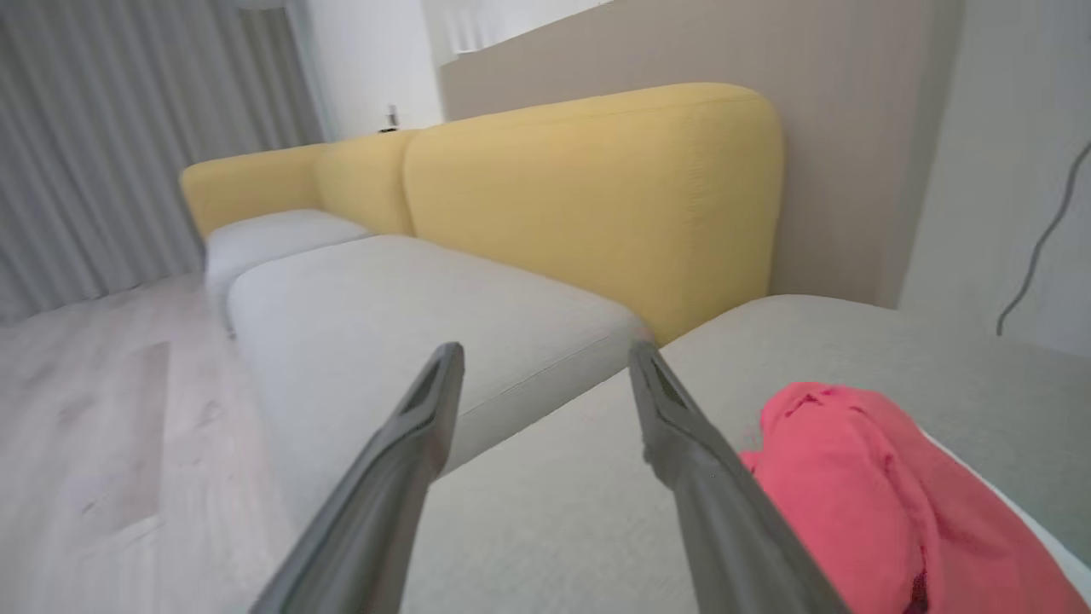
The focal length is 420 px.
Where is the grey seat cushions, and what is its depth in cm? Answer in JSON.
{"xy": [409, 298], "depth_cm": 79.3}
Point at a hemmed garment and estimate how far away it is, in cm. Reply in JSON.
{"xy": [869, 495], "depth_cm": 20.1}
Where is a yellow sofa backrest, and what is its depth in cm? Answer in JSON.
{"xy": [597, 196], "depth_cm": 76.4}
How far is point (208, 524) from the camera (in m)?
0.813
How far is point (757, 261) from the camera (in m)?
0.787
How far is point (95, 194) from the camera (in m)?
2.357
